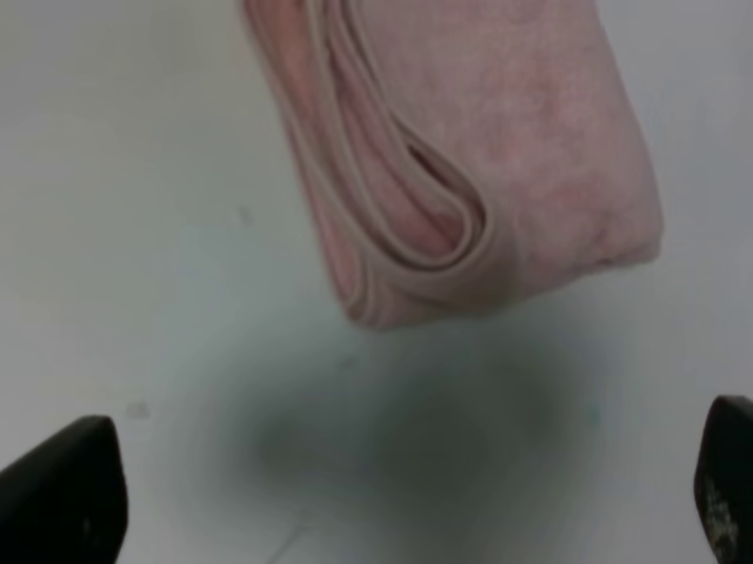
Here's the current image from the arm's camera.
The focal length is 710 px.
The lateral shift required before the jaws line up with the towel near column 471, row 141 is 4 centimeters to the right.
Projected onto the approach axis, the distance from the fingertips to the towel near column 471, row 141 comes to 22 centimeters.
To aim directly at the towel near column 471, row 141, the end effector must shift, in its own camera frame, up.
